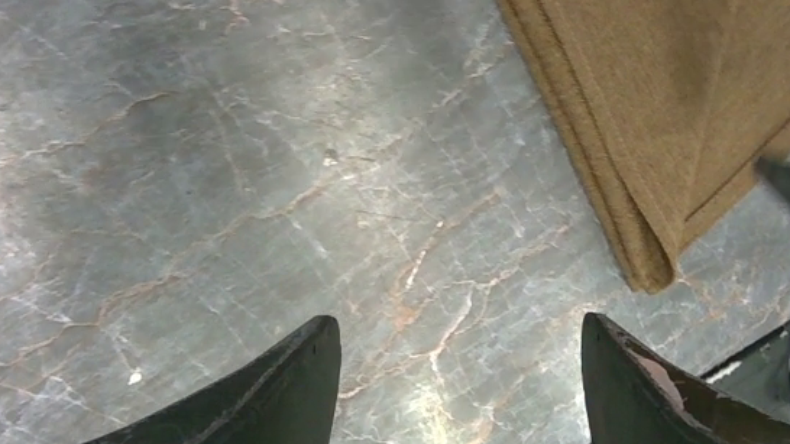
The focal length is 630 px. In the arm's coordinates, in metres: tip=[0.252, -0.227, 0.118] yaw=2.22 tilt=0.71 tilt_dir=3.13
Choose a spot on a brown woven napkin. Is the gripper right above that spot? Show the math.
Brown woven napkin: pixel (692, 9)
Going straight down, the gripper lands at: (325, 215)
Offset right in the picture ≈ 0.173 m
Offset up in the picture ≈ 0.076 m
Picture right, in the arm's axes = (cos(yaw), sin(yaw)) = (cos(2.22), sin(2.22)) = (-0.605, 0.797)
Picture up, in the arm's axes = (-sin(yaw), cos(yaw)) = (-0.797, -0.605)
Move = offset right × picture right + offset up × picture up = 0.173 × (-0.605, 0.797) + 0.076 × (-0.797, -0.605) = (-0.165, 0.092) m
Target = tip + move = (0.252, -0.227) + (-0.165, 0.092) = (0.087, -0.135) m
Length of the move = √((-0.165)² + 0.092²) = 0.189 m
Lined up (within 0.02 m)? 0.189 ≥ 0.02, so no
